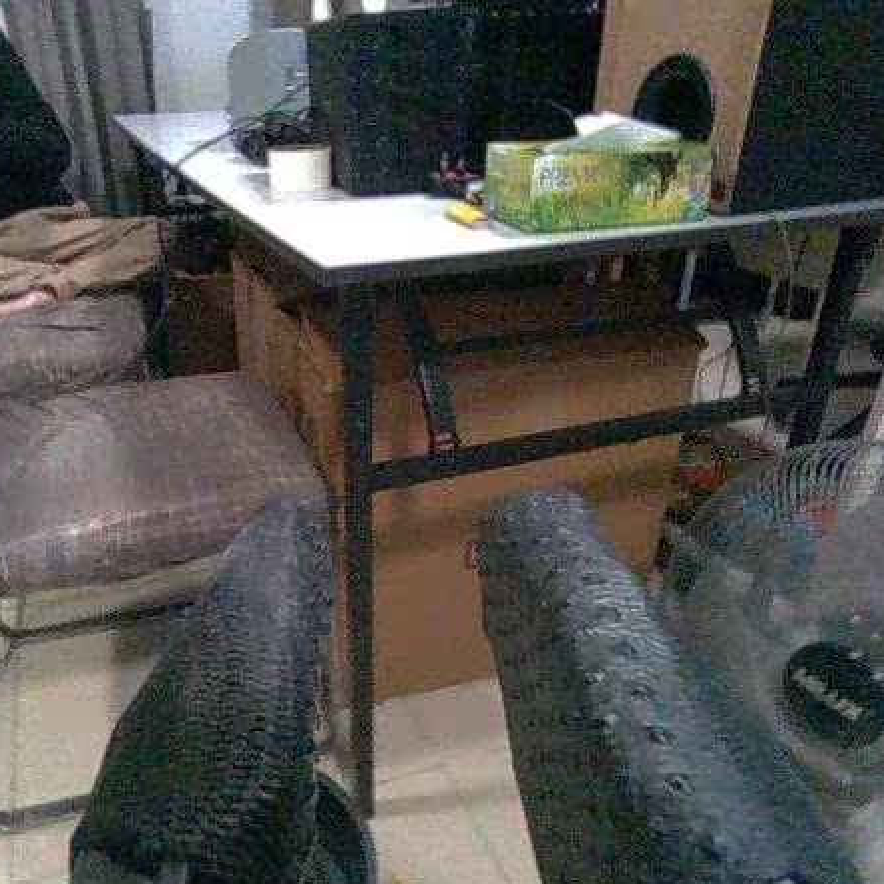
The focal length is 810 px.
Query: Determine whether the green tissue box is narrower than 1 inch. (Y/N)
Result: N
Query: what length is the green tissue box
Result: 8.1 inches
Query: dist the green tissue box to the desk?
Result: 4.0 inches
